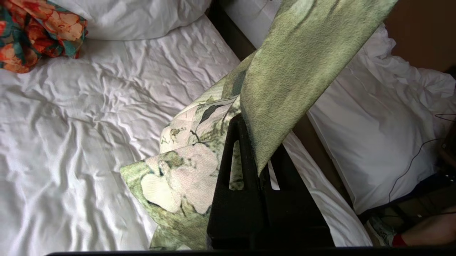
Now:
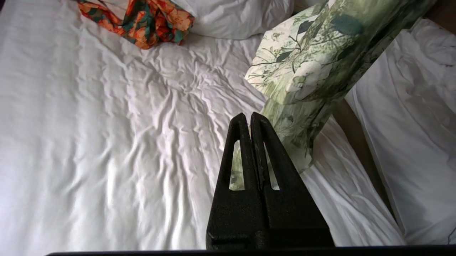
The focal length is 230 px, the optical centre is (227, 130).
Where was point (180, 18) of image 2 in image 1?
[67, 23]
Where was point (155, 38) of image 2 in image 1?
[34, 55]
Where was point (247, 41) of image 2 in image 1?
[165, 38]
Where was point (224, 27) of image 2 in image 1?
[132, 26]
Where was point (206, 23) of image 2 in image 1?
[107, 25]
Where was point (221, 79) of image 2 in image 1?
[140, 94]
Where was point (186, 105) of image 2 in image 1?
[97, 139]
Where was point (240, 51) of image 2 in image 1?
[159, 52]
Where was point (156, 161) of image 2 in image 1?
[65, 231]
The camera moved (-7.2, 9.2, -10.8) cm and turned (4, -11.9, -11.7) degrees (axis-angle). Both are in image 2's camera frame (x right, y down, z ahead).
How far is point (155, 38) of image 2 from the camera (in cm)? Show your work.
In image 1: (34, 55)
Lens distortion: small
With the camera's turn undone = (34, 55) rotated by (-4, 11.9, 11.7) degrees = (121, 53)
Parallax in x = 121 - 155 = -34 px
Pixels from centre = 121 - 227 = -106 px
Depth = (focal length × move right - pixels from centre × move ahead) / parallax = (230 × (-7.2) - (-106) × (-10.8)) / (-34) = (-1656 - 1144.8) / (-34) = -2800.8 / (-34) = 82.4 cm
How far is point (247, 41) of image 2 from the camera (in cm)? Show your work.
In image 1: (165, 38)
Lens distortion: small
With the camera's turn undone = (165, 38) rotated by (-4, 11.9, 11.7) degrees = (232, 53)
Parallax in x = 232 - 247 = -15 px
Pixels from centre = 232 - 227 = 5 px
Depth = (focal length × move right - pixels from centre × move ahead) / parallax = (230 × (-7.2) - 5 × (-10.8)) / (-15) = (-1656 - (-54)) / (-15) = -1602 / (-15) = 106.8 cm
